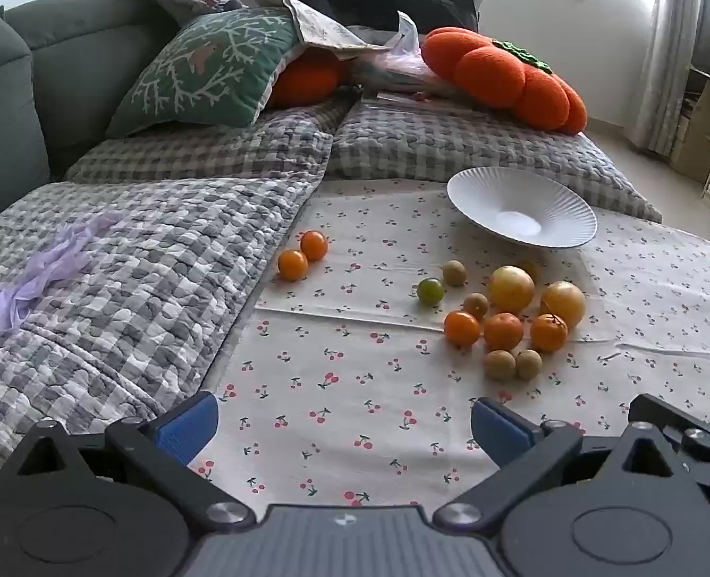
distance from camera to the spot at (334,212)?
[A] 329 millimeters
[B] 537 millimeters
[B]
Is the spot at (555,92) nearer to the camera than the spot at (437,461), or the other way round?
[A] the spot at (555,92)
[B] the spot at (437,461)
[B]
Distance of the spot at (438,467) from the lens?
[A] 269 millimeters
[B] 76 millimeters
[C] 143 millimeters
[D] 507 millimeters
[A]
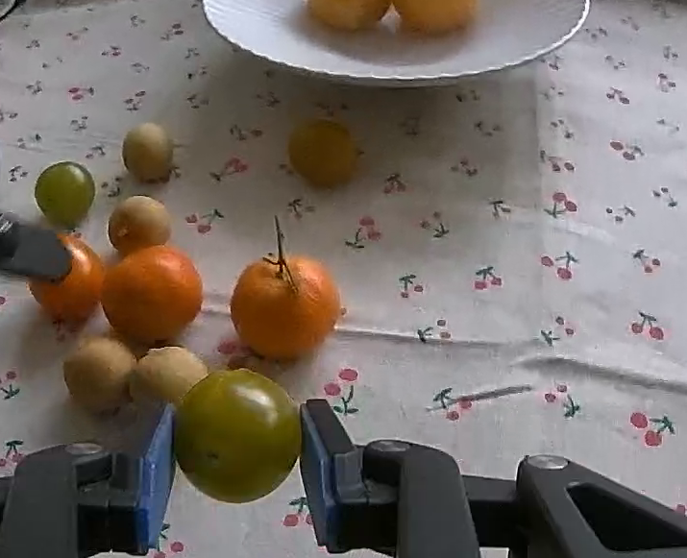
distance from camera to the spot at (399,56)?
[A] 3339 millimeters
[B] 778 millimeters
[C] 1611 millimeters
[D] 375 millimeters
[D]
Is the spot at (279,178) nearer to the camera than the spot at (369,46), or the other way round?
[A] the spot at (279,178)
[B] the spot at (369,46)
[A]
Distance of the spot at (147,26) from the lens?
[A] 1417 millimeters
[B] 2568 millimeters
[C] 431 millimeters
[D] 782 millimeters
[C]
